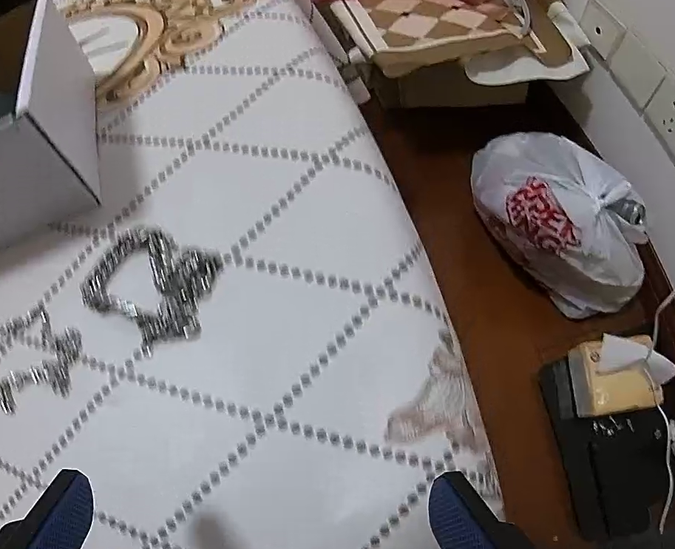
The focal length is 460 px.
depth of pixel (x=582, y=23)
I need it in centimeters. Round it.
approx. 57 cm
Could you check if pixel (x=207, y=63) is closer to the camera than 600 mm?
yep
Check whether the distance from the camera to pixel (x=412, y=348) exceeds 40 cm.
nope
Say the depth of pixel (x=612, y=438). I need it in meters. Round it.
approx. 0.53 m
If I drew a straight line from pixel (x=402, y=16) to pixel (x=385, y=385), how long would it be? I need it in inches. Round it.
approx. 25 in
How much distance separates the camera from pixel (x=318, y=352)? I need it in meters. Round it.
approx. 0.17 m
